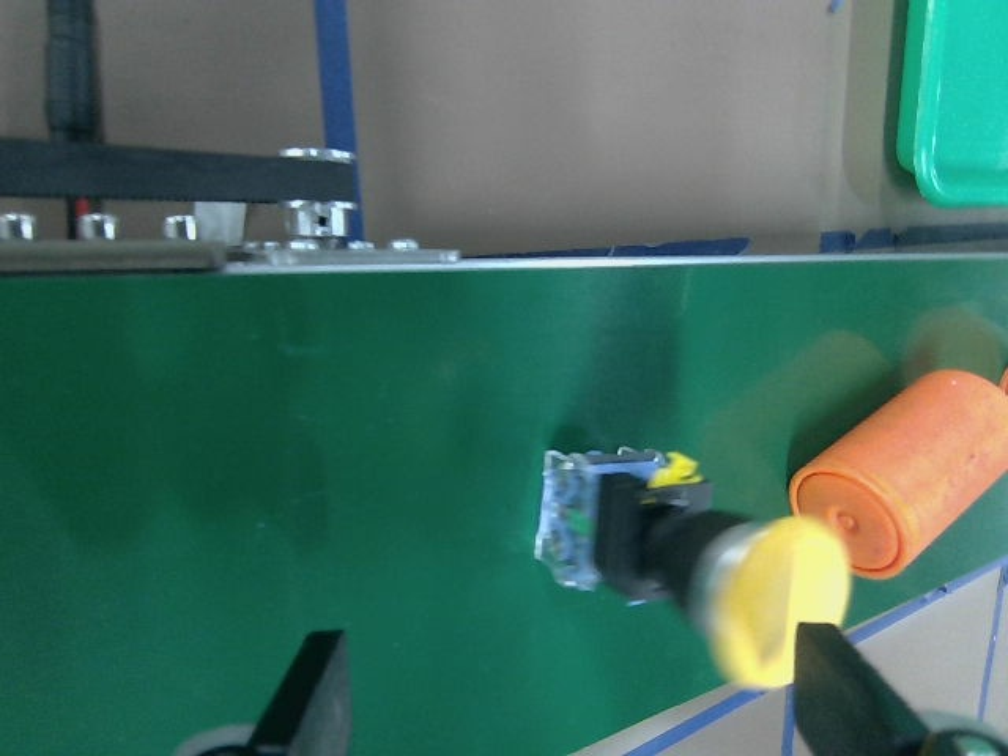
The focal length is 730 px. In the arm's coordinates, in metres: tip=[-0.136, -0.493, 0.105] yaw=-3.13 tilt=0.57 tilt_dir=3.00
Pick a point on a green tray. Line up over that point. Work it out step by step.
Green tray: pixel (953, 98)
Going straight down, the gripper lands at: (476, 574)
Offset right in the picture ≈ 0.337 m
Offset up in the picture ≈ 0.155 m
Picture right, in the arm's axes = (cos(yaw), sin(yaw)) = (cos(-3.13), sin(-3.13)) = (-1.000, -0.012)
Picture up, in the arm's axes = (-sin(yaw), cos(yaw)) = (0.012, -1.000)
Move = offset right · picture right + offset up · picture up = 0.337 · (-1.000, -0.012) + 0.155 · (0.012, -1.000) = (-0.335, -0.159) m
New position = tip + move = (-0.136, -0.493) + (-0.335, -0.159) = (-0.471, -0.652) m
Distance to move = √((-0.335)² + (-0.159)²) = 0.371 m
Lined up before moving (within 0.02 m)? 0.371 ≥ 0.02, so no
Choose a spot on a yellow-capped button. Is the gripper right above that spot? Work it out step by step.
Yellow-capped button: pixel (785, 578)
Going straight down, the gripper lands at: (476, 574)
Offset right in the picture ≈ 0.057 m
Offset up in the picture ≈ 0.004 m
Picture right, in the arm's axes = (cos(yaw), sin(yaw)) = (cos(-3.13), sin(-3.13)) = (-1.000, -0.012)
Picture up, in the arm's axes = (-sin(yaw), cos(yaw)) = (0.012, -1.000)
Move = offset right · picture right + offset up · picture up = 0.057 · (-1.000, -0.012) + 0.004 · (0.012, -1.000) = (-0.057, -0.005) m
New position = tip + move = (-0.136, -0.493) + (-0.057, -0.005) = (-0.193, -0.498) m
Distance to move = √((-0.057)² + (-0.005)²) = 0.057 m
Lined up (within 0.02 m)? 0.057 ≥ 0.02, so no
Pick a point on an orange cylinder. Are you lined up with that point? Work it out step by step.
Orange cylinder: pixel (907, 471)
Going straight down, the gripper lands at: (476, 574)
Offset right in the picture ≈ 0.157 m
Offset up in the picture ≈ 0.005 m
Picture right, in the arm's axes = (cos(yaw), sin(yaw)) = (cos(-3.13), sin(-3.13)) = (-1.000, -0.012)
Picture up, in the arm's axes = (-sin(yaw), cos(yaw)) = (0.012, -1.000)
Move = offset right · picture right + offset up · picture up = 0.157 · (-1.000, -0.012) + 0.005 · (0.012, -1.000) = (-0.157, -0.007) m
New position = tip + move = (-0.136, -0.493) + (-0.157, -0.007) = (-0.293, -0.500) m
Distance to move = √((-0.157)² + (-0.007)²) = 0.157 m
Lined up (within 0.02 m)? 0.157 ≥ 0.02, so no
